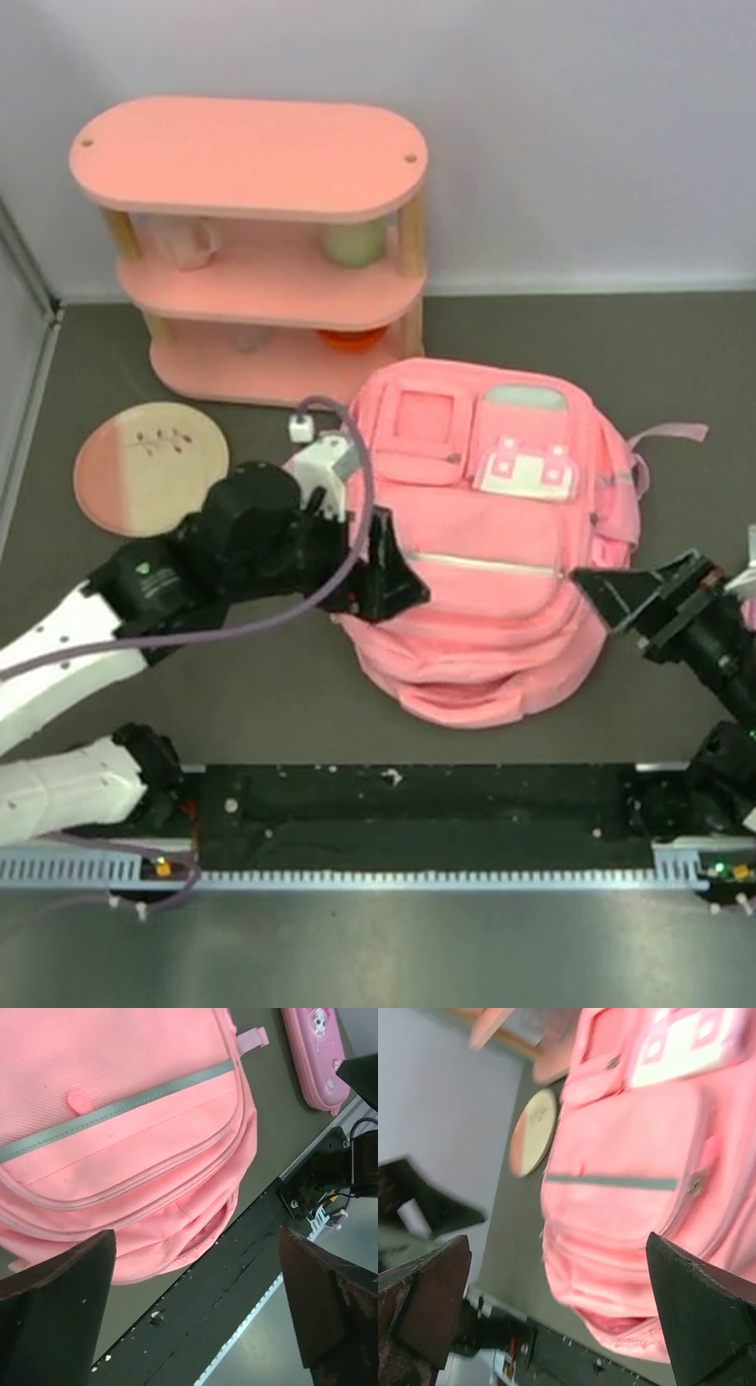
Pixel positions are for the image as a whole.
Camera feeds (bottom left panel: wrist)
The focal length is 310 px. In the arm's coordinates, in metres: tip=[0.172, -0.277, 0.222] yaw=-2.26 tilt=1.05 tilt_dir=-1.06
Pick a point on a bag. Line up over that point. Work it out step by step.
Bag: pixel (95, 1126)
Going straight down, the gripper lands at: (122, 1230)
Offset right in the image ≈ -0.027 m
Offset up in the image ≈ 0.076 m
Image right, in the arm's axes = (cos(yaw), sin(yaw)) = (cos(-2.26), sin(-2.26)) = (-0.636, -0.772)
Image up, in the arm's axes = (-sin(yaw), cos(yaw)) = (0.772, -0.636)
Move = offset right * image right + offset up * image up = -0.027 * (-0.636, -0.772) + 0.076 * (0.772, -0.636) = (0.076, -0.027) m
Target = tip + move = (0.172, -0.277) + (0.076, -0.027) = (0.248, -0.304) m
Distance to move = sqrt(0.076^2 + (-0.027)^2) = 0.081 m
Lined up to begin with (within 0.02 m)? 0.081 >= 0.02, so no
